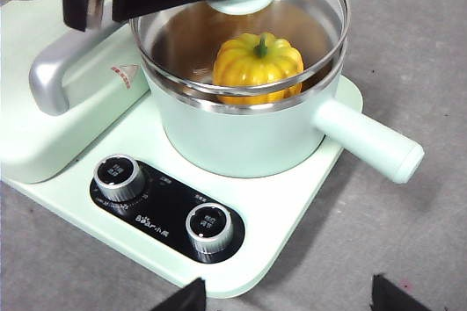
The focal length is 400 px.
If this photo were flipped top-to-bottom, which side of the steamer at (247, 134) would the lid at (325, 11) be on: right or left? Format: JSON
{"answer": "right"}
If the picture were flipped upside down, would the steamer at (247, 134) be below the yellow-orange pumpkin at (257, 64)? Format: JSON
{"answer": "no"}
Seen from the camera, is the motion left or right when the hand shifts sideways from where the lid at (325, 11) is to where the steamer at (247, 134) is? Format: JSON
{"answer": "left"}
